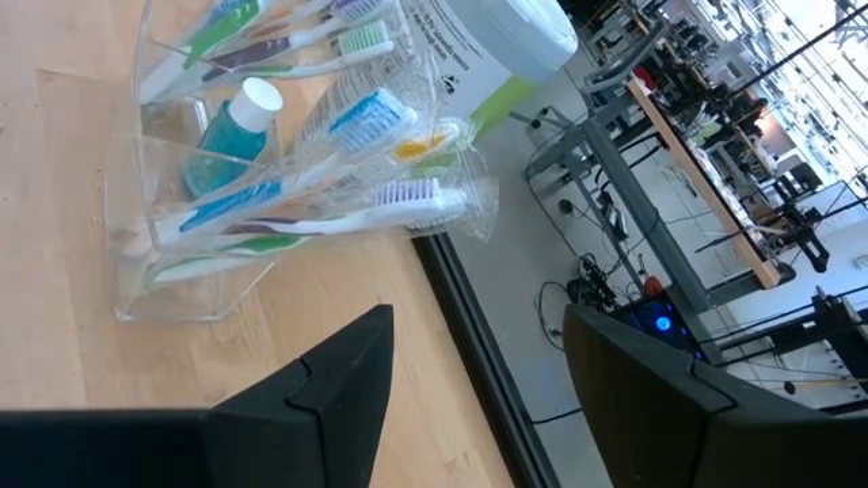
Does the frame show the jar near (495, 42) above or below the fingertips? The jar near (495, 42) appears above the fingertips in the frame.
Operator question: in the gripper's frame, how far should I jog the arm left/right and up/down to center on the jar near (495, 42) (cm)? The in-plane displacement from the gripper axis to the jar near (495, 42) amounts to 2.1 centimeters to the right and 7.7 centimeters up.
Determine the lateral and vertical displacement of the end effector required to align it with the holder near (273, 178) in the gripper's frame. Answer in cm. It's 7.4 centimeters to the left and 2.1 centimeters up in the gripper's frame.
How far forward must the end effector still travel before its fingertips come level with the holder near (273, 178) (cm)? Approximately 7.2 centimeters.
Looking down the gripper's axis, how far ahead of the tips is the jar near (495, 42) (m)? Something like 0.166 meters.
